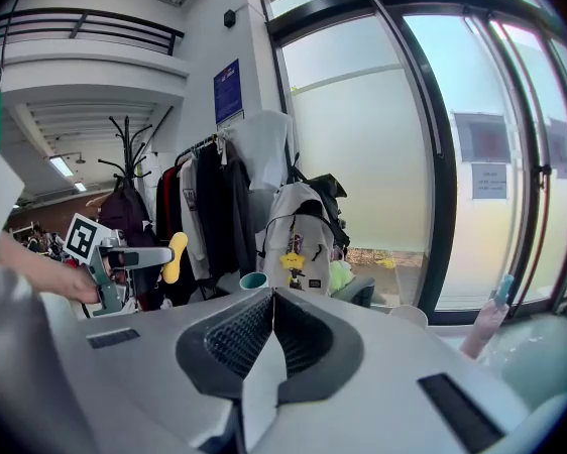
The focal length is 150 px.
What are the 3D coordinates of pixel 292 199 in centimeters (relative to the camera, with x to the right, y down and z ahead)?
(3.7, -11.8, 63.6)

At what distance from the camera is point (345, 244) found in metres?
0.680

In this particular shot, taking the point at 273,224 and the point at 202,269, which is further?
the point at 202,269

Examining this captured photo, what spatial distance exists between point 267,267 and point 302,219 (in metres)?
0.230

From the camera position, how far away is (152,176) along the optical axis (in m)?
1.097

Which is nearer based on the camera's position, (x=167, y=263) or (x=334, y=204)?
(x=167, y=263)

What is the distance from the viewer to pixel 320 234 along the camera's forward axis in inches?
20.66

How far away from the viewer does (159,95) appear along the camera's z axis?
980mm

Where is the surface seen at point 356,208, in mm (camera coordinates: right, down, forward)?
(504, -124, 989)

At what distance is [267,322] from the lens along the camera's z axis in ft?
0.329

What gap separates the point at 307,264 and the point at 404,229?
0.763m

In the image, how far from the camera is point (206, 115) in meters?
1.013

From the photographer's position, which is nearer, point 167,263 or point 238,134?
point 167,263

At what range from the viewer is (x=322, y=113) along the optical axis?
36.08 inches

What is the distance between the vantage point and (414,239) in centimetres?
82.5

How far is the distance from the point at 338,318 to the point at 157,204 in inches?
45.80

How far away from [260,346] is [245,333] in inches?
1.10

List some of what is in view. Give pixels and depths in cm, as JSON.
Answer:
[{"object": "soap", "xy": [175, 263], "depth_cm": 22.2}]
